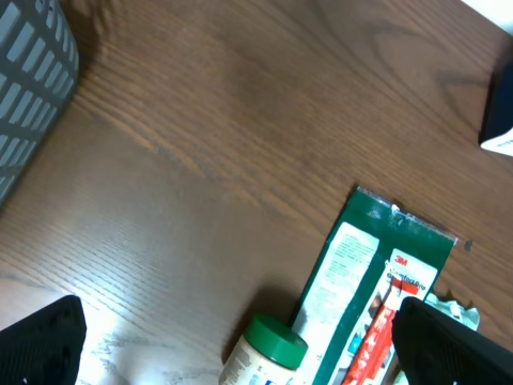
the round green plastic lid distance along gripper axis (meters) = 0.17
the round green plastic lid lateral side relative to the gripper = right
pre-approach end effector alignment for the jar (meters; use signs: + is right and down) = [+0.03, +0.22]
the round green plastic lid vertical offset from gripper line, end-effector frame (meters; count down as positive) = +0.21
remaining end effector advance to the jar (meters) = 0.16
